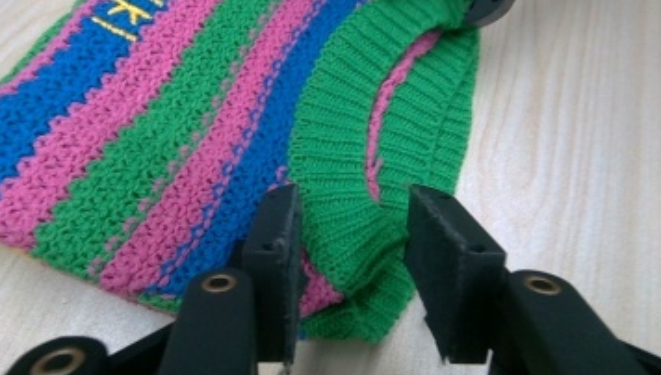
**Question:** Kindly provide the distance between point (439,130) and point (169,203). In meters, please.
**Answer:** 0.087 m.

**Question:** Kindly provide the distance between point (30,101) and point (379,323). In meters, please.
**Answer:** 0.112 m.

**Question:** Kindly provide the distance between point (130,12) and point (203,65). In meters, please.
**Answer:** 0.028 m.

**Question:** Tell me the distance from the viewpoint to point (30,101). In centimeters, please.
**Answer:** 10.5 cm.

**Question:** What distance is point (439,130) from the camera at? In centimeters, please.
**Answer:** 13.5 cm.

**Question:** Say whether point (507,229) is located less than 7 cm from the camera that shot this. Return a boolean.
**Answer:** False

